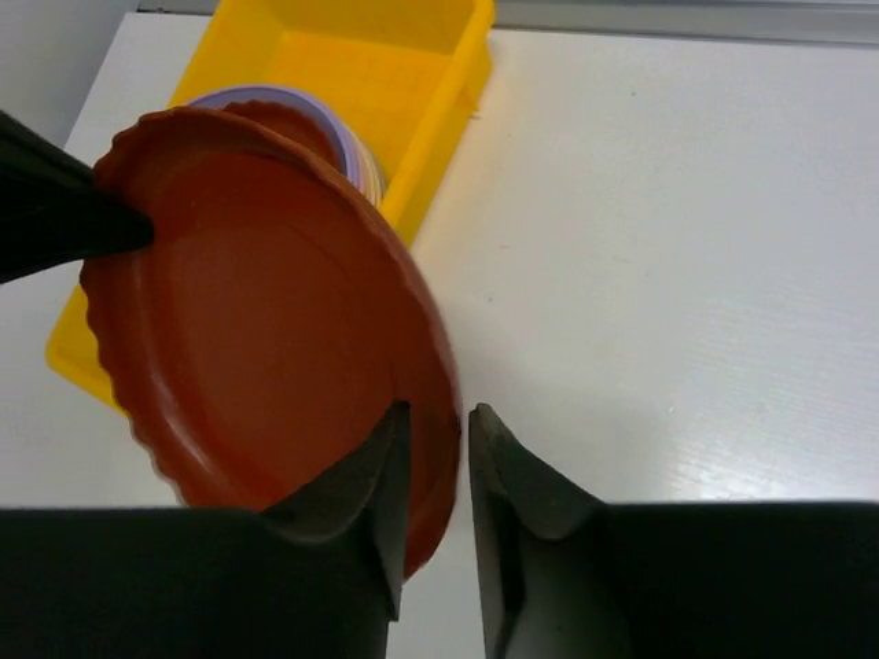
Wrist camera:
### Follow the gripper's pointing line: does it get within 2 inches of the bin at pixel (371, 55)?
No

### Along the gripper's pointing direction, how far is the fingertip plane from the bin at pixel (371, 55)? No need to be exact. Write numbers in words.
Sixteen inches

